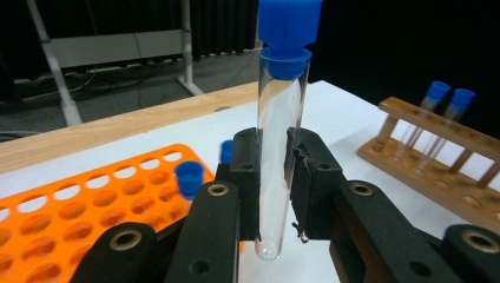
How far off is the wooden tube rack at pixel x=464, y=193 from whoever took this picture?
[a] 13.9 cm
[b] 30.3 cm
=> b
Is the blue cap at pixel x=190, y=168 or is the orange rack at pixel x=56, y=217 the farther one from the camera?
[a] the blue cap
[b] the orange rack
=> b
What does the blue cap at pixel x=190, y=168 measure across?
[a] 4.7 cm
[b] 8.9 cm
[c] 1.3 cm
[d] 2.5 cm
=> c
wondering how long the blue cap at pixel x=190, y=168 is
[a] 2.1 cm
[b] 3.2 cm
=> a
